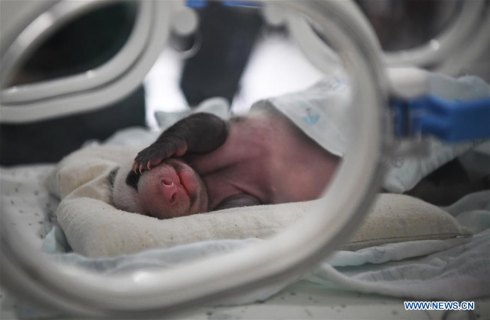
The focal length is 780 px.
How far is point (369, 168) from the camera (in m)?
0.374
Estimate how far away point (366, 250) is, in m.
0.509
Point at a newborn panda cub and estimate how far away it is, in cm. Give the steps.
Location: (222, 167)
Opposite edges: (109, 182), (335, 155)
Size in the image = √((335 - 109)² + (182 - 155)²) = 228 px
Physical size ≈ 17.1 cm
Distance from the camera = focal length · physical size / size in the image = 780 · 17.1 / 228 = 58.5 cm
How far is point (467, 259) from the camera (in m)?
0.493
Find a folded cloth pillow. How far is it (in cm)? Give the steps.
Location: (252, 221)
Opposite edges: (60, 204), (468, 234)
Size in the image = √((468 - 60)² + (234 - 204)²) = 409 px
Physical size ≈ 27.2 cm
Distance from the camera = focal length · physical size / size in the image = 780 · 27.2 / 409 = 51.9 cm
